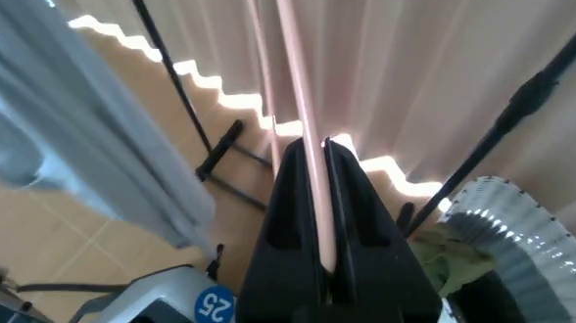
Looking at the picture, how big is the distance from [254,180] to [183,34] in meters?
0.591

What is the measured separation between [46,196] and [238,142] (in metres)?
0.782

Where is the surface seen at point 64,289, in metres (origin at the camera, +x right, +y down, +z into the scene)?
(-0.767, 0.439, 1.089)

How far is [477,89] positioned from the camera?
71.6 cm

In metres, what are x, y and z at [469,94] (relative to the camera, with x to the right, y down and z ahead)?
(0.430, -0.158, 0.734)

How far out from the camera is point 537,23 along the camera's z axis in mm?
543

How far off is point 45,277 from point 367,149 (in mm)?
1235

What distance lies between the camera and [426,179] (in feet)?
3.688

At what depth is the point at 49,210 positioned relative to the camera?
1.223 meters

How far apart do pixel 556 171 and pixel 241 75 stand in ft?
3.450

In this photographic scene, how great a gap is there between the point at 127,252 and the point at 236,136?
1.930 ft

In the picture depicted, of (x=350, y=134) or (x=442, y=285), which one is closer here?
(x=442, y=285)

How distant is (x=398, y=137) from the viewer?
104.6 centimetres

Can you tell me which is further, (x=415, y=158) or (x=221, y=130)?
(x=221, y=130)

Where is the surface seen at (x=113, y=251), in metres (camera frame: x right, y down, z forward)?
(-0.622, 0.320, 1.136)

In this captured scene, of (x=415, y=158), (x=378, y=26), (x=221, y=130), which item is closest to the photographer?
(x=378, y=26)

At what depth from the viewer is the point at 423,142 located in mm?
966

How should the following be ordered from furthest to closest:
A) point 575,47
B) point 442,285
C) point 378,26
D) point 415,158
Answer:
point 415,158
point 378,26
point 442,285
point 575,47

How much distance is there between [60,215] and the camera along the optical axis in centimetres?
121.1

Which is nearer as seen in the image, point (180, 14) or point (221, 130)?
point (180, 14)

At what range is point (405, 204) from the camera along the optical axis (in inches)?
44.77

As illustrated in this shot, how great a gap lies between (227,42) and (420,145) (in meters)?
0.733

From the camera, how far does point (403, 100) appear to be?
904mm
